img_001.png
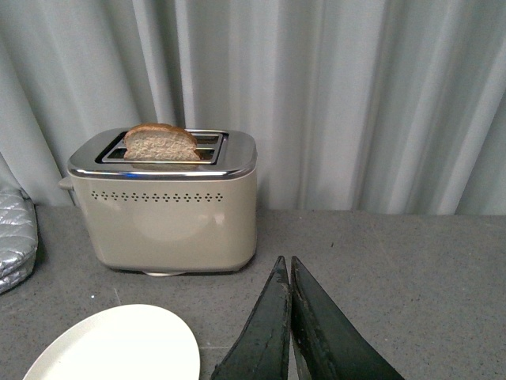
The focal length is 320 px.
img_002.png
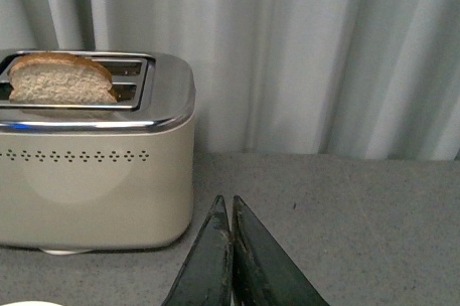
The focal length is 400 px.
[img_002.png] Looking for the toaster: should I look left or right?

Left

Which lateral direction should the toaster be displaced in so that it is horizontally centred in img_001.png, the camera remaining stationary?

Right

